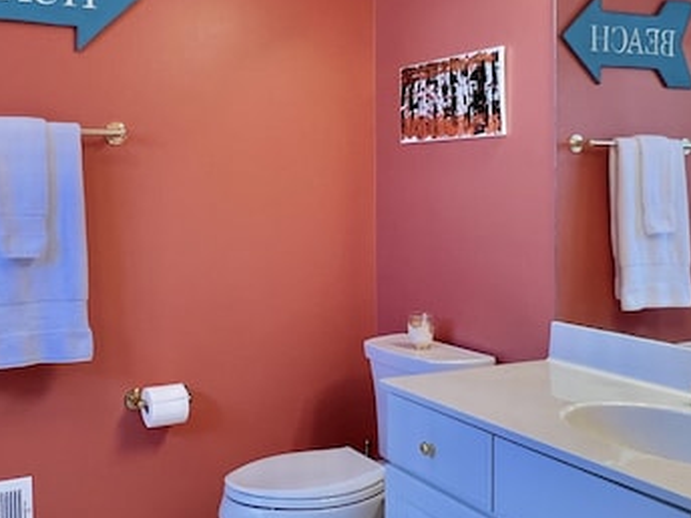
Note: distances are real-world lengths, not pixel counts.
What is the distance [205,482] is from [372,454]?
0.58m

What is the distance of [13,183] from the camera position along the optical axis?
2.06m

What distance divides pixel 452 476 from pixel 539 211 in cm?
76

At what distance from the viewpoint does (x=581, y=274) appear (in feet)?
6.63

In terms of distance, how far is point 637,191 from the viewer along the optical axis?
1.90m

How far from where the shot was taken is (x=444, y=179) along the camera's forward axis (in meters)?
2.41

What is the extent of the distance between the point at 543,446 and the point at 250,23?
1.65 meters

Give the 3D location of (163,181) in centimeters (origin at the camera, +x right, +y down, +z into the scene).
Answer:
(-55, -24, 240)

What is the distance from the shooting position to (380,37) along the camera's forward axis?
2686 mm

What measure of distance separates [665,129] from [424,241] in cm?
87

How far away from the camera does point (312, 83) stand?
2.63 metres

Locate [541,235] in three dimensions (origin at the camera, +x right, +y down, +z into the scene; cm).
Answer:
(49, -6, 209)

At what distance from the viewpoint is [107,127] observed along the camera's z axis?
7.49 ft

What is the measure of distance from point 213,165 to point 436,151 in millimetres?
686

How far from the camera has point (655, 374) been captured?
181 centimetres

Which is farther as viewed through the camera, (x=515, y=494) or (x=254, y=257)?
(x=254, y=257)

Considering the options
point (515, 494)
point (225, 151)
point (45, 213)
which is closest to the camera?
point (515, 494)

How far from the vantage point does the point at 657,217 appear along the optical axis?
6.13 feet

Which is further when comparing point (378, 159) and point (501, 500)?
point (378, 159)

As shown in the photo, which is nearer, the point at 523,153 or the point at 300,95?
the point at 523,153

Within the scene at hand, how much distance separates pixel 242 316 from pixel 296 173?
0.49 meters

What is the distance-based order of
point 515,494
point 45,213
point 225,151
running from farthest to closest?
point 225,151
point 45,213
point 515,494

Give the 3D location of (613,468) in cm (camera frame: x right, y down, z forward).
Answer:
(40, 31, 128)
